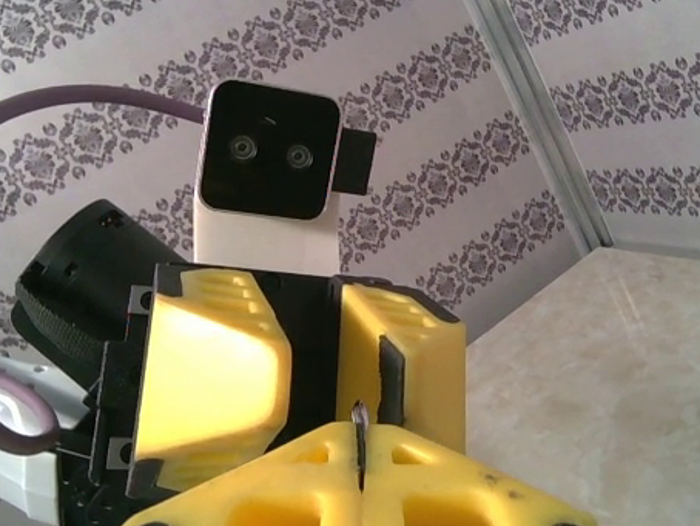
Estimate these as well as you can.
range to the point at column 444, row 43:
0.819 m
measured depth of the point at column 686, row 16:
0.595 m
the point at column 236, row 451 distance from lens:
0.119 m
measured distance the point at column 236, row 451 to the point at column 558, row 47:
0.787 m
